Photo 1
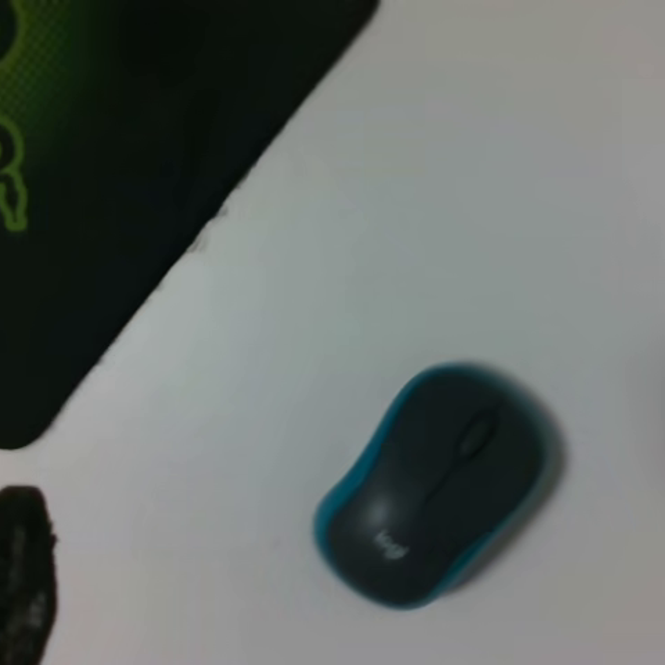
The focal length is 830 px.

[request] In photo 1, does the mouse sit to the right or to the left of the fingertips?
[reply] right
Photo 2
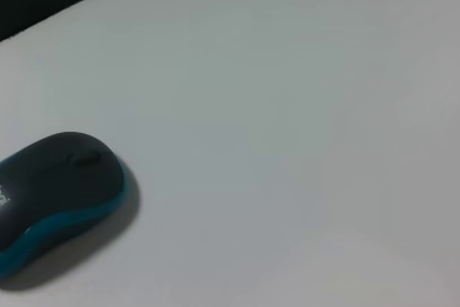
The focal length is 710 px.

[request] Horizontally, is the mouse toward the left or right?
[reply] left
